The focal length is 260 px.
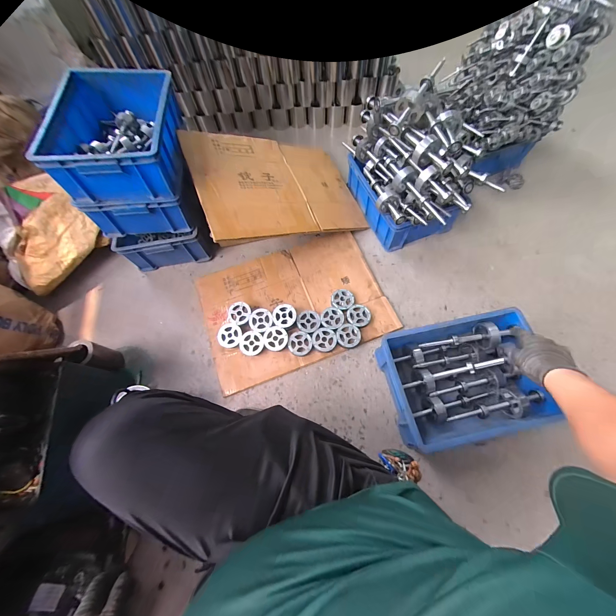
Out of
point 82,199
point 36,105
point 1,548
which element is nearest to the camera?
point 1,548

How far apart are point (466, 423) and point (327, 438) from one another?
0.462 meters

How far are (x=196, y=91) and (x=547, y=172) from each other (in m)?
1.623

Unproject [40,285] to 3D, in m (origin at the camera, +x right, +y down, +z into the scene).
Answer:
(-0.938, -0.079, 0.926)

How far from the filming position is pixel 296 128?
1392 mm

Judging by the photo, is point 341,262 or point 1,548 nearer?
point 1,548

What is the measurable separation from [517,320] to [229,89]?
59.00 inches

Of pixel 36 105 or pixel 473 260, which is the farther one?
pixel 36 105

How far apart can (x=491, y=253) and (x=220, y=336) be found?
3.382 ft

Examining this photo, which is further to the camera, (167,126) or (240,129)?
(240,129)

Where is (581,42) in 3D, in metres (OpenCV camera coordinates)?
(0.804, -0.780, 0.778)

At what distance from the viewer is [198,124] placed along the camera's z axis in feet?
4.487

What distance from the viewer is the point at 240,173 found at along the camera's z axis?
0.920m

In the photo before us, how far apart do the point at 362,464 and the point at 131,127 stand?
1.082m

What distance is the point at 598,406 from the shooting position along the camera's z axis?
35.0cm

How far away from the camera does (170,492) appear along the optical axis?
1.158ft

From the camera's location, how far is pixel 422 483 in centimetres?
73.0

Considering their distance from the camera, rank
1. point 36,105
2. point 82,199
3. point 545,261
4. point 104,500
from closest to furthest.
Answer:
1. point 104,500
2. point 82,199
3. point 545,261
4. point 36,105

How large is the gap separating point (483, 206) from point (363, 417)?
3.264ft

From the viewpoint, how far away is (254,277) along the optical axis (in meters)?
0.997

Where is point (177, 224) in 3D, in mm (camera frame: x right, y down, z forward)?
(-438, -282, 890)

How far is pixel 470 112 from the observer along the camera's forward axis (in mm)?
1014

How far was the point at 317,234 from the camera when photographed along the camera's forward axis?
1.059 metres
